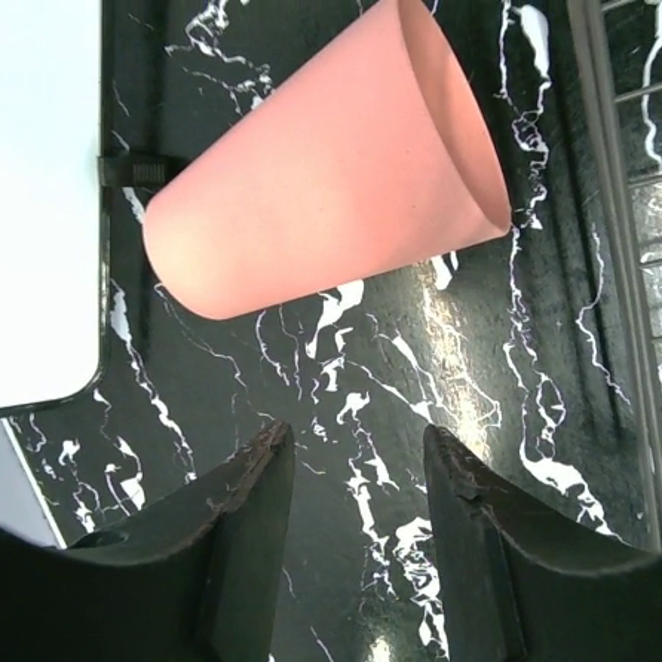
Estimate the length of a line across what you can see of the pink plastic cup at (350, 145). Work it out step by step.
Real span ≈ 13.7 cm
Endpoints: (148, 210), (476, 106)
Apparent span = √((476 − 148)² + (210 − 106)²) = 344 px
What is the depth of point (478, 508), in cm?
9.0
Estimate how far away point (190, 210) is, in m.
0.21
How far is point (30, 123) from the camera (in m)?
0.24
